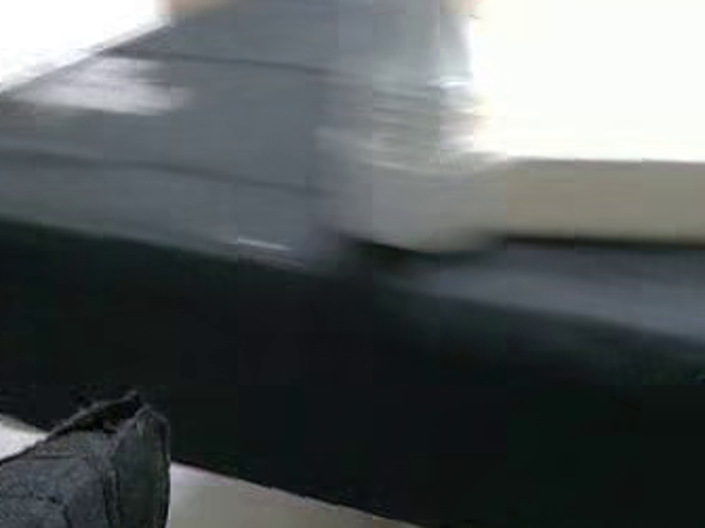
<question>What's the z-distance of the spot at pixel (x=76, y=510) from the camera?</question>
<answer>Roughly 7.6 cm.</answer>
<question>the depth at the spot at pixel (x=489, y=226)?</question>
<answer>Close to 32.5 cm.</answer>
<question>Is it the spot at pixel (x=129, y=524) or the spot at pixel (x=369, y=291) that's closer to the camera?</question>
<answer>Closer: the spot at pixel (x=129, y=524)</answer>
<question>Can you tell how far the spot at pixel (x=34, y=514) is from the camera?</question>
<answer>Approximately 7.3 cm.</answer>
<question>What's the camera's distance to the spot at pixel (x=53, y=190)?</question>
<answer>The depth is 39.0 cm.</answer>
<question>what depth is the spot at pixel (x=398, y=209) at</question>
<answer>It's about 31.4 cm away.</answer>
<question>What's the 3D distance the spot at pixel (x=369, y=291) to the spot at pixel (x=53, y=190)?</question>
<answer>That's roughly 16.8 cm.</answer>
